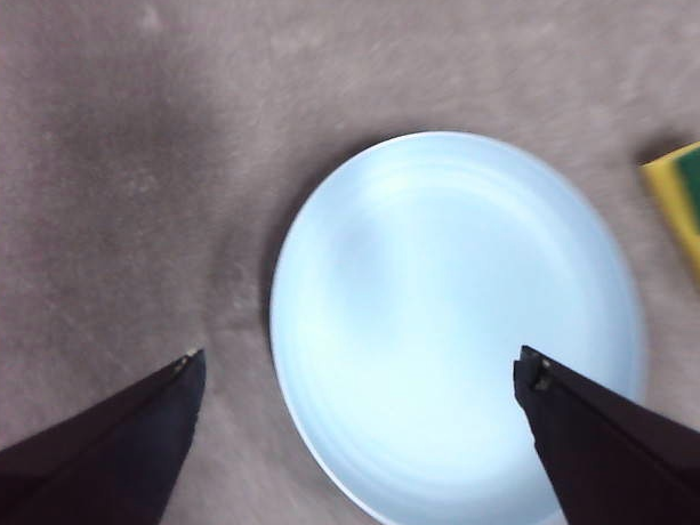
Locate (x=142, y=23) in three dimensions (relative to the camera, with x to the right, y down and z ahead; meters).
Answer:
(-0.112, -0.129, 0.283)

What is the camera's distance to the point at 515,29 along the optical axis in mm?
357

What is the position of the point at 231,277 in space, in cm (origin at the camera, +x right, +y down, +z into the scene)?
(-6.0, 0.8, 26.3)

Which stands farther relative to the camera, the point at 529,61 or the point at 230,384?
the point at 529,61

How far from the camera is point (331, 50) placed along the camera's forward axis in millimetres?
311

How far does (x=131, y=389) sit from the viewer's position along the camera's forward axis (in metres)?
0.108

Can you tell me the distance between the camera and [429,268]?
28.9cm

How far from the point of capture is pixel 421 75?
32.5 centimetres

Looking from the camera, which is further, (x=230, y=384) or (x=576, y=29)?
(x=576, y=29)

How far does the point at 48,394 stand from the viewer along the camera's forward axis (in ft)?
0.755

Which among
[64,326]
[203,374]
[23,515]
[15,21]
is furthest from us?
[15,21]

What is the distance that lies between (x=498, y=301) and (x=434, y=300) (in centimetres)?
4.0

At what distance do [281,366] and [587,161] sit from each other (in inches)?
9.78

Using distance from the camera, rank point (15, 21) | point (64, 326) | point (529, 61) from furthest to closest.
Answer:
point (529, 61) > point (15, 21) > point (64, 326)

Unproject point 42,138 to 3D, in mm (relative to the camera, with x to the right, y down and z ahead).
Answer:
(-148, -60, 254)

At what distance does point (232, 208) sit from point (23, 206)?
0.094 m

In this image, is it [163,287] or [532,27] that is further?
[532,27]

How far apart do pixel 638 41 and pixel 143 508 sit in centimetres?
44.1

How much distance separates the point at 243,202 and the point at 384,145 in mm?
80

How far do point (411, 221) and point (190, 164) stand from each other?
12.2 cm

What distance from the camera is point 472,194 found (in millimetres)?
304

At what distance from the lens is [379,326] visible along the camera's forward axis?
273 millimetres

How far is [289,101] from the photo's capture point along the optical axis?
295 millimetres
